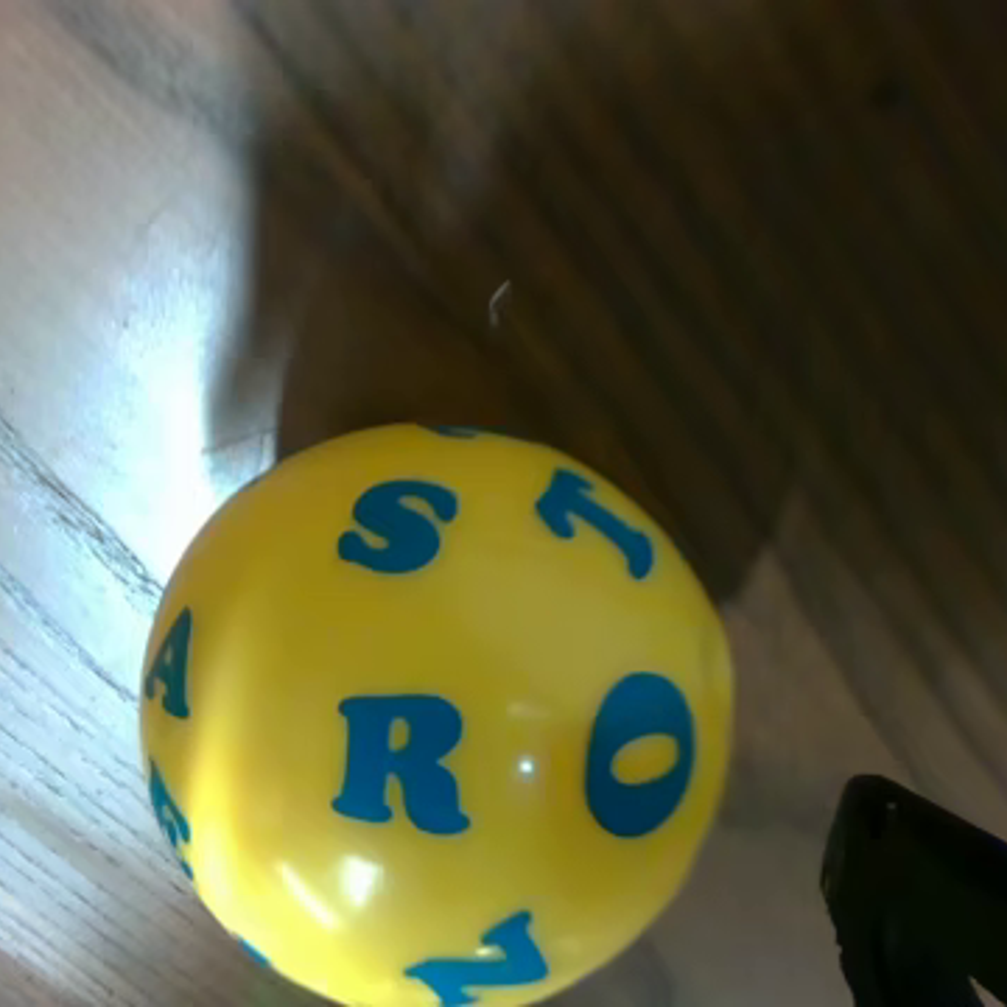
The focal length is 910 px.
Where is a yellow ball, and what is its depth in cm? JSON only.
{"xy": [437, 672], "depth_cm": 7.7}
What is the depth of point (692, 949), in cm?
16.6
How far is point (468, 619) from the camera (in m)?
0.08
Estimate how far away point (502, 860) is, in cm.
7.7
